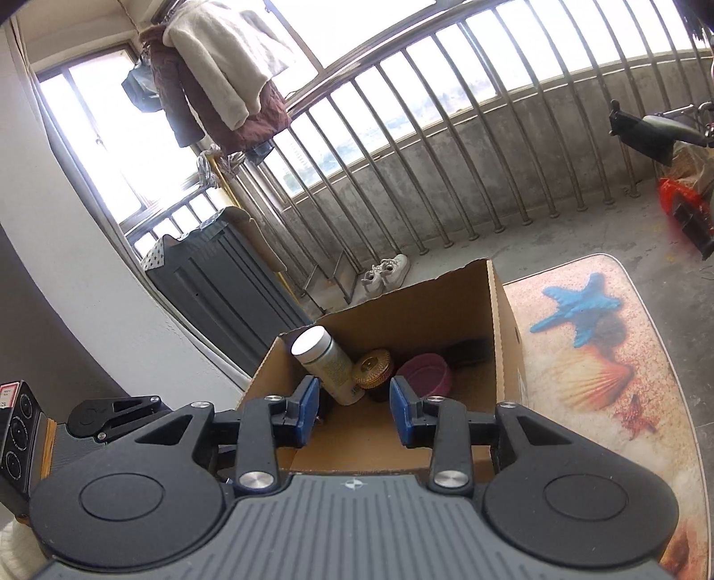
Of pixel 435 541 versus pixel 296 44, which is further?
pixel 296 44

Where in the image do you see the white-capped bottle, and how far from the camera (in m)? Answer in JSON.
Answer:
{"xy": [328, 362], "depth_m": 0.410}

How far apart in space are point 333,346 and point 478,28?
1370mm

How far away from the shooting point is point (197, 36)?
841 millimetres

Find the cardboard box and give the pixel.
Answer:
(504,321)

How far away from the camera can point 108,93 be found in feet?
4.31

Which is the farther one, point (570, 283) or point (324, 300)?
point (324, 300)

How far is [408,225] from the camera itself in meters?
1.72

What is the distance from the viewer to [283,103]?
1.27 m

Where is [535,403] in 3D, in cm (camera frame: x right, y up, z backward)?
(17.9, -10.2, -28.0)

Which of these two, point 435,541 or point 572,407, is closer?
point 435,541

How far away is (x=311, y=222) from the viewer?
1975mm

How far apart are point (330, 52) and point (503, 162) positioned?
959 millimetres

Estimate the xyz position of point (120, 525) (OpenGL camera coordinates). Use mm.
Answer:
(-37, -36, -33)

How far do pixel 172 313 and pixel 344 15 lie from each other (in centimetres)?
148.5

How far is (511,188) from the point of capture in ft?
4.44

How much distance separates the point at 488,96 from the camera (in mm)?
1124

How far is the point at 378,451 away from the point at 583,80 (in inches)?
59.17

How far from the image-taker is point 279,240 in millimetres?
2110
